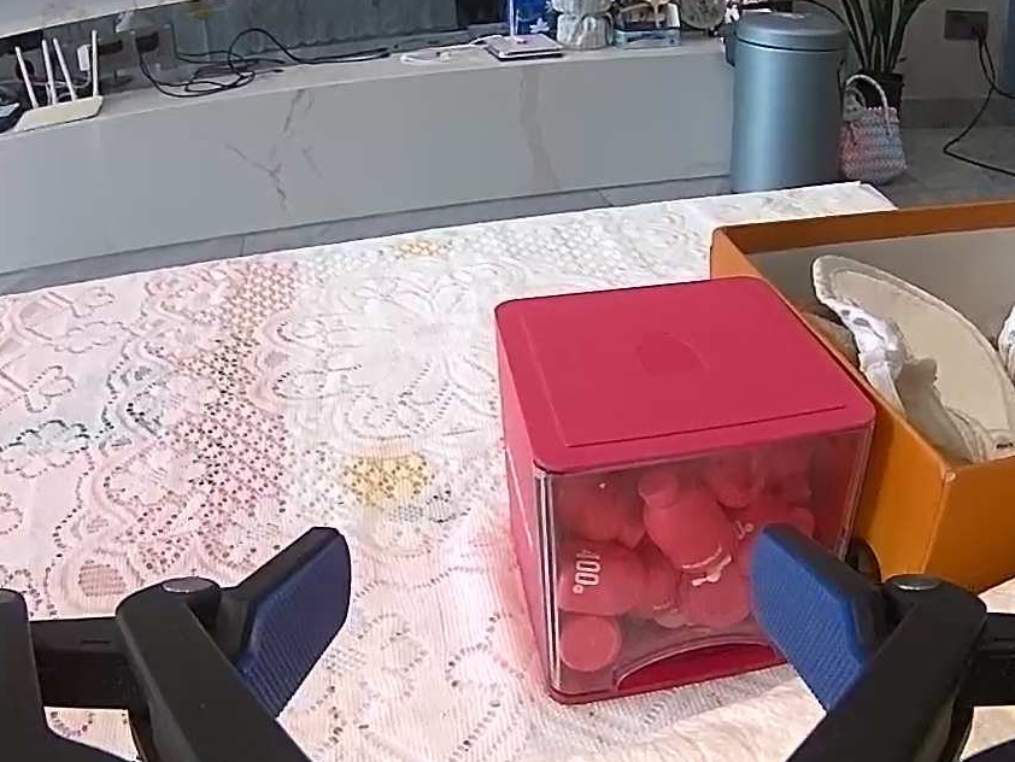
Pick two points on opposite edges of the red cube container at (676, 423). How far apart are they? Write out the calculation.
Actual span ≈ 15.7 cm
Edge pixels: (673, 285), (713, 676)
Span in the image = √((713 − 673)² + (676 − 285)²) = 393 px
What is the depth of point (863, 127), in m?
1.91
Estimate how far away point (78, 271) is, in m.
1.71
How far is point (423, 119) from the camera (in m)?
1.82
